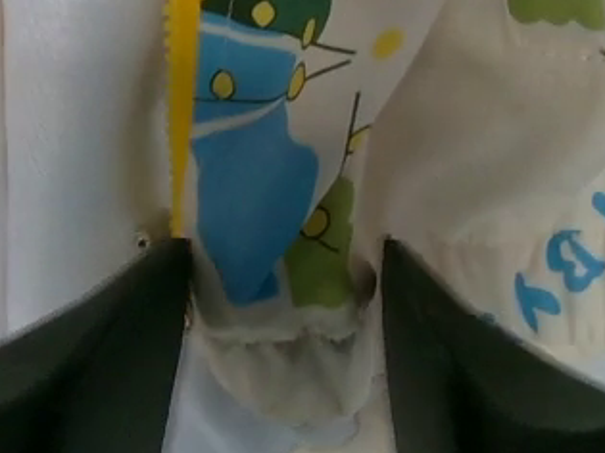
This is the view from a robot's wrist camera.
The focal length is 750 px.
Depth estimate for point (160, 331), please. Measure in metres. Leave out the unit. 0.13
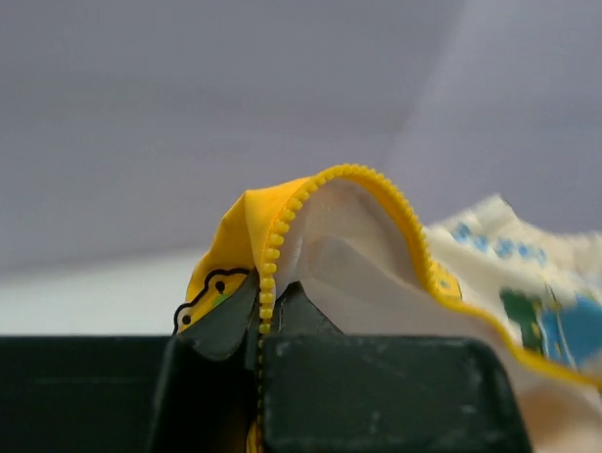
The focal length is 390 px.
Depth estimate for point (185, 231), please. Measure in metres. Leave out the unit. 0.79
